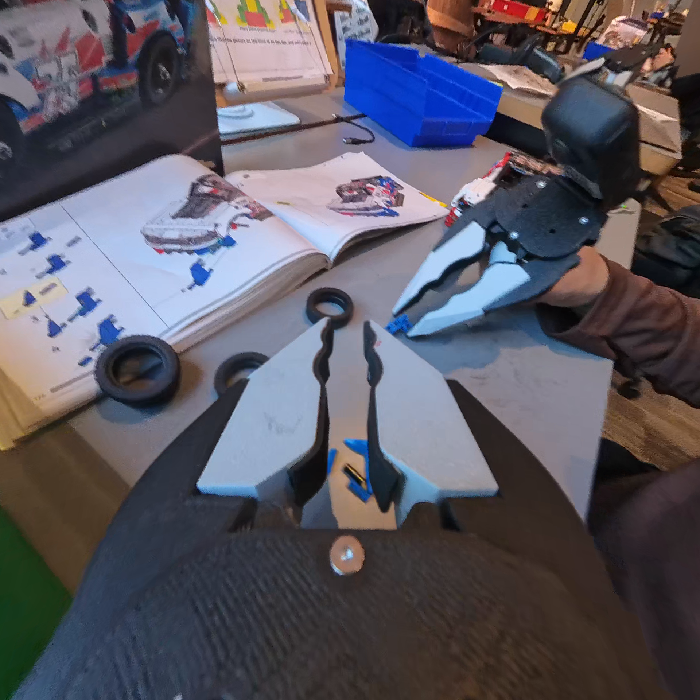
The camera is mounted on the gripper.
1. The blue bin @ 416,94 — depth?
(1) 179.4 centimetres
(2) 97.0 centimetres
(3) 28.3 centimetres
(4) 52.4 centimetres
4
2. How much distance separates the camera from the spot at 621,69?
(1) 68.8 centimetres
(2) 327.4 centimetres
(3) 194.6 centimetres
(4) 115.7 centimetres
1
3. Work out how far the spot at 303,164 is from the camera's viewpoint.
(1) 25.4 centimetres
(2) 45.6 centimetres
(3) 81.8 centimetres
(4) 146.7 centimetres
2
4. Kindly provide the distance between the spot at 148,134 and the blue bin @ 416,94.
(1) 19.0 centimetres
(2) 12.2 centimetres
(3) 29.6 centimetres
(4) 46.1 centimetres
4
5. Roughly how far is the spot at 615,333 from the spot at 621,69 in the actual scene?
(1) 22.8 centimetres
(2) 85.8 centimetres
(3) 166.4 centimetres
(4) 44.2 centimetres
2
6. Range to the spot at 24,355?
(1) 45.0 centimetres
(2) 69.6 centimetres
(3) 18.8 centimetres
(4) 29.1 centimetres
3
